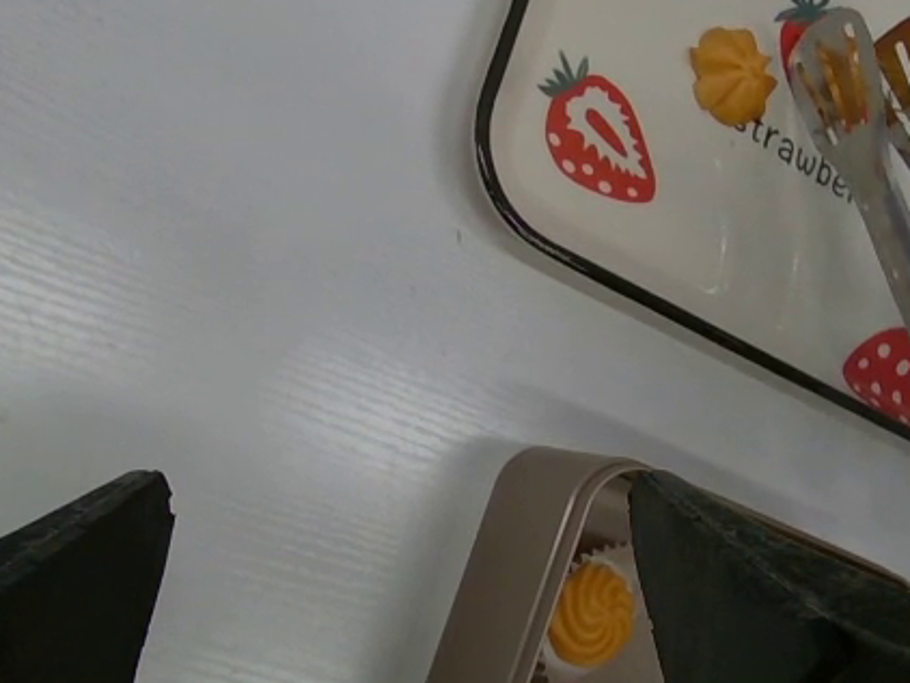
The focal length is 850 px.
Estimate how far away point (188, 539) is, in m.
0.284
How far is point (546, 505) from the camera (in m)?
0.296
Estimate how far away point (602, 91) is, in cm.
34.4
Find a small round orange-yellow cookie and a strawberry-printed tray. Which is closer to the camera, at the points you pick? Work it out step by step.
Small round orange-yellow cookie: at (589, 630), depth ≈ 33.7 cm
Strawberry-printed tray: at (723, 227), depth ≈ 37.2 cm
Comparison: 33.7 < 37.2
Closer to the camera: small round orange-yellow cookie
